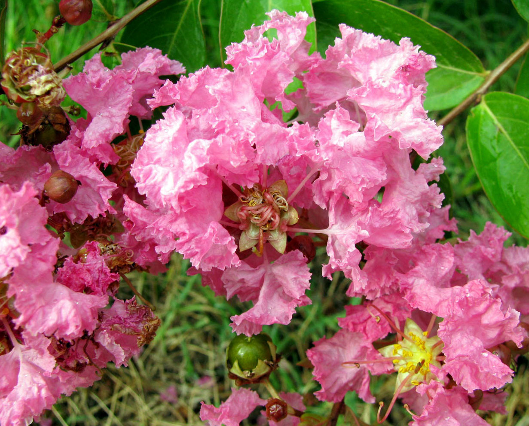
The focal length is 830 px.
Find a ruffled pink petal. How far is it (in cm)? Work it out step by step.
Position in the image: (478, 336)
Endpoints: (474, 281), (480, 388)
Size in the image = √((480 − 474)² + (388 − 281)²) = 107 px
Physical size ≈ 1.8 cm
Distance = focal length × physical size / size in the image = 830 × 1.8 / 107 = 14.0 cm
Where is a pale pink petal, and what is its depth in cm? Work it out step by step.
Position in the image: (346, 373)
Endpoints: (314, 366), (391, 364)
Size in the image = √((391 − 314)² + (366 − 364)²) = 77 px
Physical size ≈ 1.5 cm
Distance = focal length × physical size / size in the image = 830 × 1.5 / 77 = 16.2 cm
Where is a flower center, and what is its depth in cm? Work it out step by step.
Position in the image: (263, 217)
Endpoints: (253, 251), (274, 182)
Size in the image = √((274 − 253)² + (251 − 182)²) = 72 px
Physical size ≈ 1.2 cm
Distance = focal length × physical size / size in the image = 830 × 1.2 / 72 = 13.8 cm
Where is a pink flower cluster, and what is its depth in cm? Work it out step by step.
Position in the image: (289, 164)
Endpoints: (157, 248), (432, 66)
Size in the image = √((432 − 157)² + (248 − 66)²) = 330 px
Physical size ≈ 5.4 cm
Distance = focal length × physical size / size in the image = 830 × 5.4 / 330 = 13.6 cm
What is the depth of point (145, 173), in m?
0.13
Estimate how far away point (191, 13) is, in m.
0.17
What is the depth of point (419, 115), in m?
0.14
